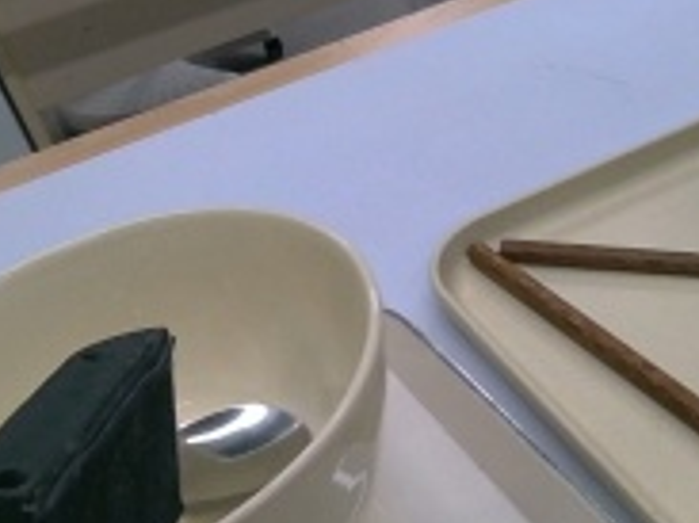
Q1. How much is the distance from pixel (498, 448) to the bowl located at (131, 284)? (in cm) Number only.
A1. 10.6

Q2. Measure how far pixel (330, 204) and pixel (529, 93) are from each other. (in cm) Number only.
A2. 11.5

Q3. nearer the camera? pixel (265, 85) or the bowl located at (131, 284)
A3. bowl located at (131, 284)

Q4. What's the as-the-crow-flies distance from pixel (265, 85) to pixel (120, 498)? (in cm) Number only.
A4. 47.8

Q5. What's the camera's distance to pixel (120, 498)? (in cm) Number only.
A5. 8.2

